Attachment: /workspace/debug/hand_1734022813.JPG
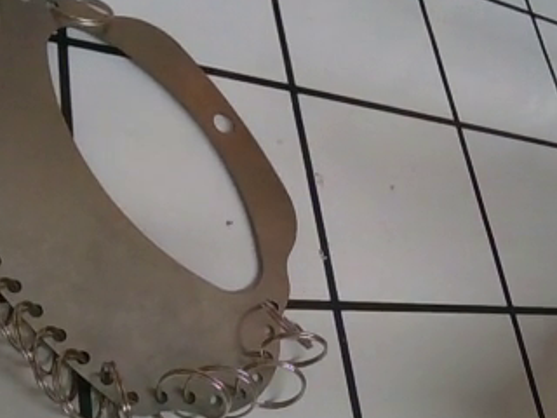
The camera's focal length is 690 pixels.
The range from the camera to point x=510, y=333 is 308 millimetres.
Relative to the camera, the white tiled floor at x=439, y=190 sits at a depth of 327 millimetres.
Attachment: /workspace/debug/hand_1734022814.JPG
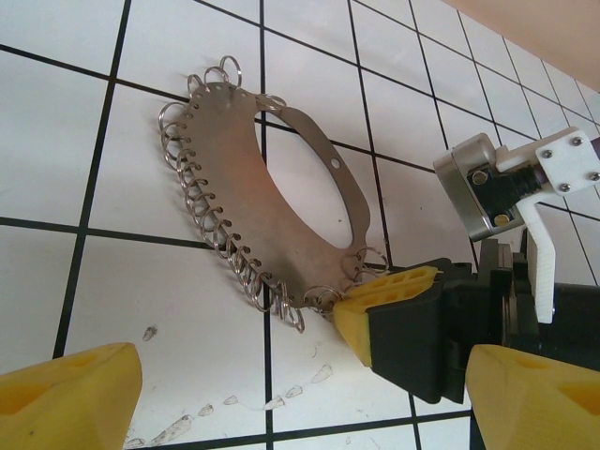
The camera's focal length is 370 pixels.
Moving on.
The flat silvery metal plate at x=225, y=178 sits 230 millimetres from the camera.
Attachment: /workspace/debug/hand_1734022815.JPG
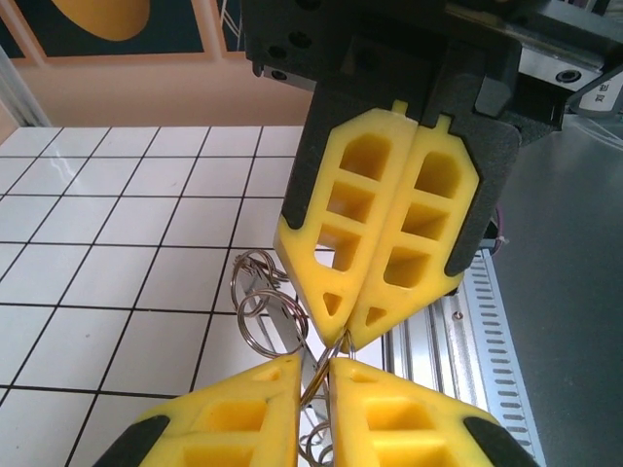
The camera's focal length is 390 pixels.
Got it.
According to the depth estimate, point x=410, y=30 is 92 millimetres from the camera.
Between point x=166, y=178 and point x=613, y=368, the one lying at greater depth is point x=166, y=178.
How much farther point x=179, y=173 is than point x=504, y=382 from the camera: 253 millimetres.
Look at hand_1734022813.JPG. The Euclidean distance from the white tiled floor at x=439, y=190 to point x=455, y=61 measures 91 millimetres.
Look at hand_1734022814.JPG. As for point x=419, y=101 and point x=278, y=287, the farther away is point x=419, y=101.
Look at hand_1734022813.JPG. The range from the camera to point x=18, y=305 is 198 millimetres.
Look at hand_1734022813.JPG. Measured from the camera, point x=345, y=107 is 319 millimetres away.
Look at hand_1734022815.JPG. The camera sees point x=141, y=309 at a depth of 466 millimetres.
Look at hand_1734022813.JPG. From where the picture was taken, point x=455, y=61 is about 382 millimetres away.
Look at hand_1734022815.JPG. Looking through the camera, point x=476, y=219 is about 98 millimetres away.
